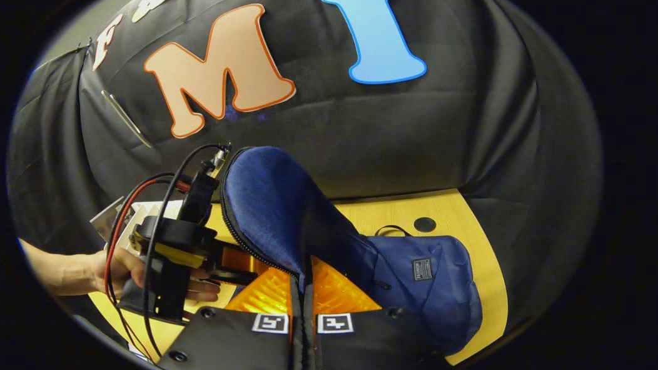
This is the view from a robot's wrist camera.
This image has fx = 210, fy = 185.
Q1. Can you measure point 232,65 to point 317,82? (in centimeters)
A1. 19.1 centimeters

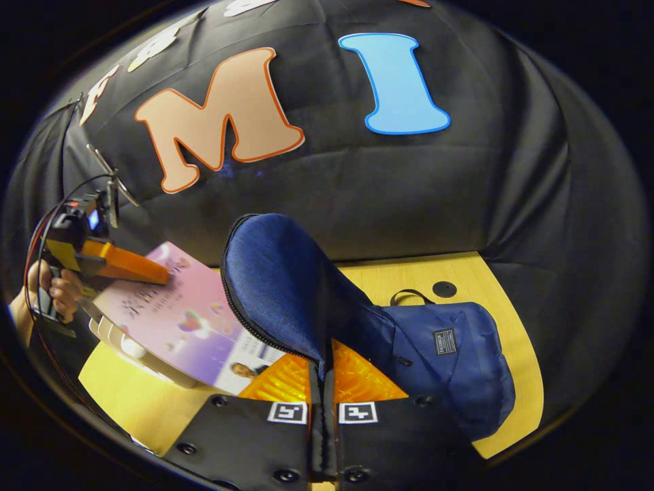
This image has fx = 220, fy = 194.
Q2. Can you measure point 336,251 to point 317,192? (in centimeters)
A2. 17.7 centimeters

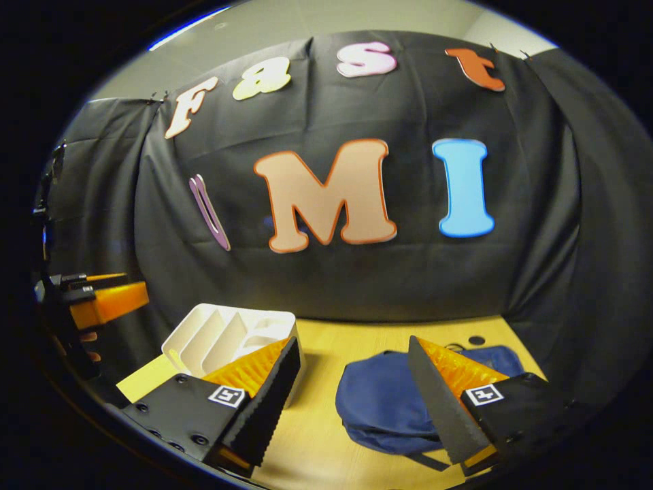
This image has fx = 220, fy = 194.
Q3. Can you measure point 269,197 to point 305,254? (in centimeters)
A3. 21.9 centimeters

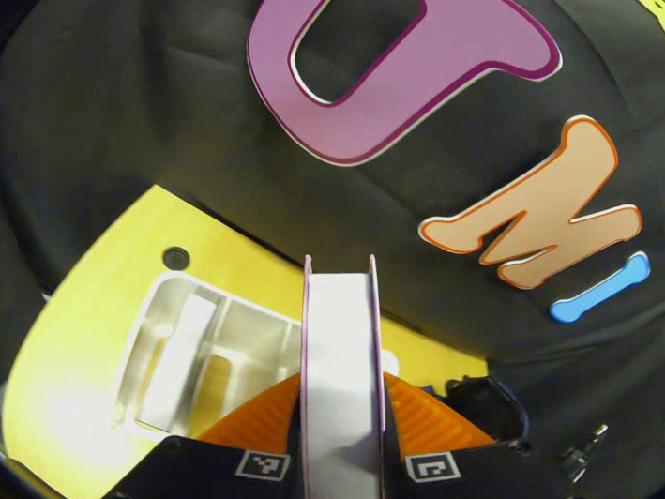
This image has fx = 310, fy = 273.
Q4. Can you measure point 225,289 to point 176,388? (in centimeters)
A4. 33.3 centimeters

